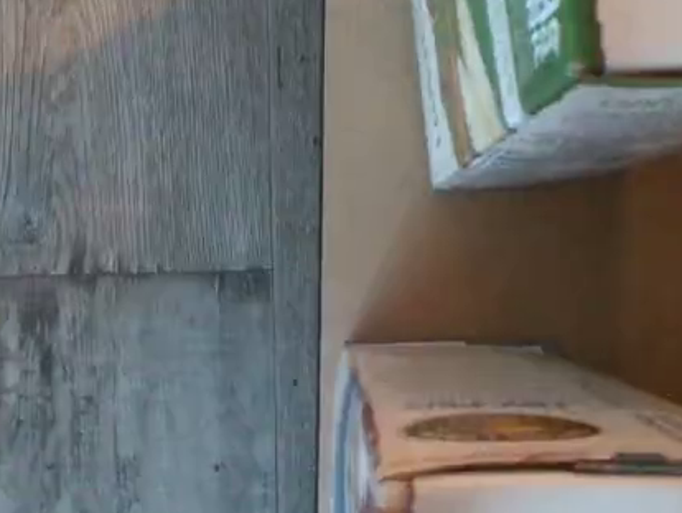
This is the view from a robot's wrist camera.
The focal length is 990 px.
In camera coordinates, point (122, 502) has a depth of 41.6 centimetres.
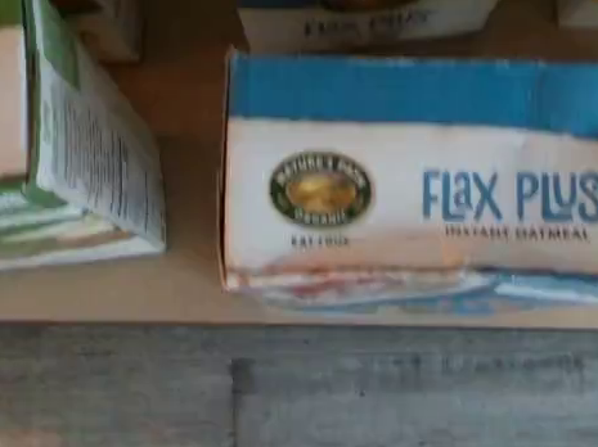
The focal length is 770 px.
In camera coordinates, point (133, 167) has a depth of 33.6 centimetres.
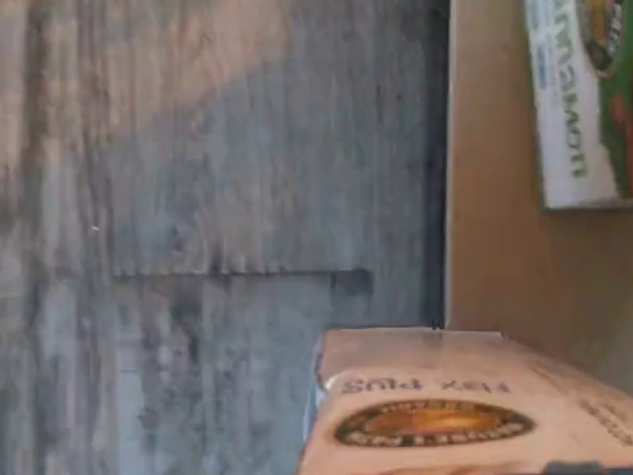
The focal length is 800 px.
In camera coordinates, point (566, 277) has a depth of 33.1 centimetres.
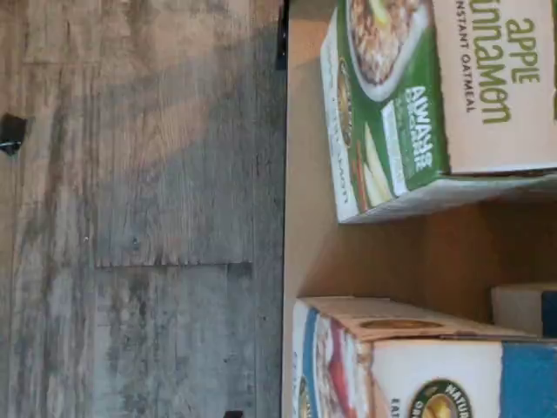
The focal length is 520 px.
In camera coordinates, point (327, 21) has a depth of 38.8 centimetres.
